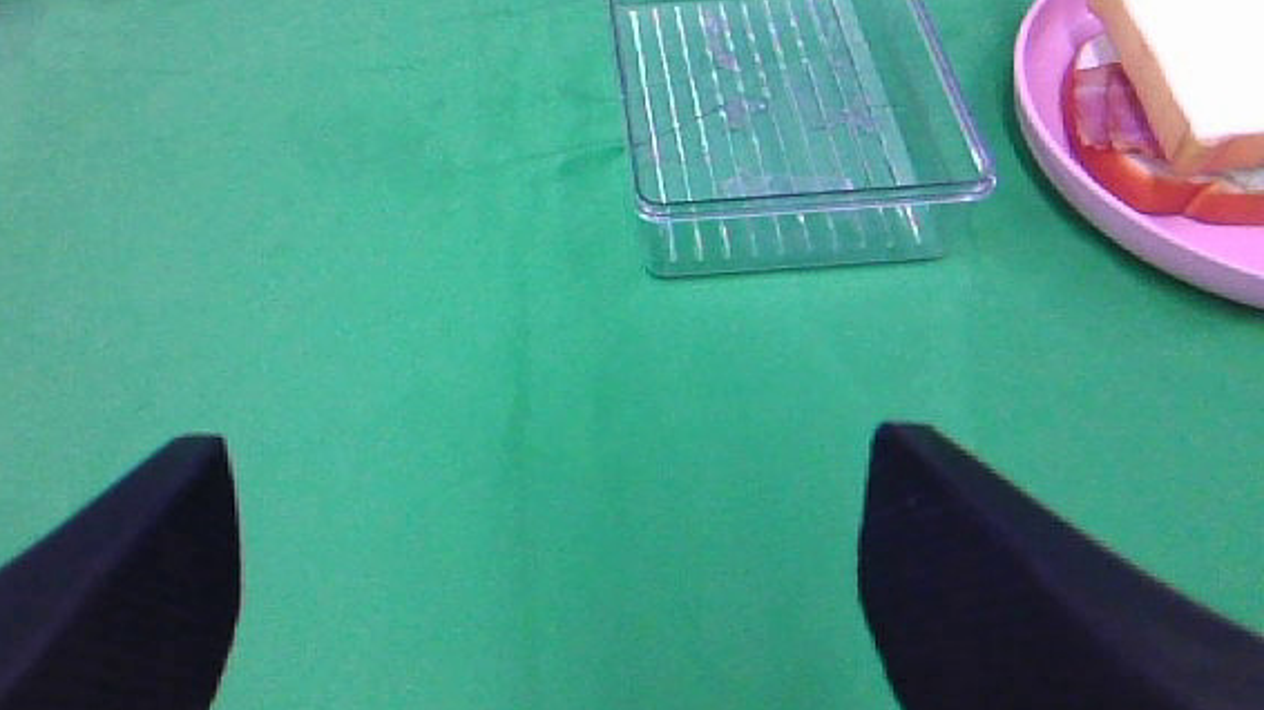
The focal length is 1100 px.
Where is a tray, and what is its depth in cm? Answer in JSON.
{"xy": [952, 132], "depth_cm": 43.6}
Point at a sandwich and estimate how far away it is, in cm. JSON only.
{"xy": [1186, 90], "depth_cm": 42.2}
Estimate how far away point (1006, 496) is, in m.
0.100
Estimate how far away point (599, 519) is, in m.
0.379
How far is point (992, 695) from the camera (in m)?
0.092
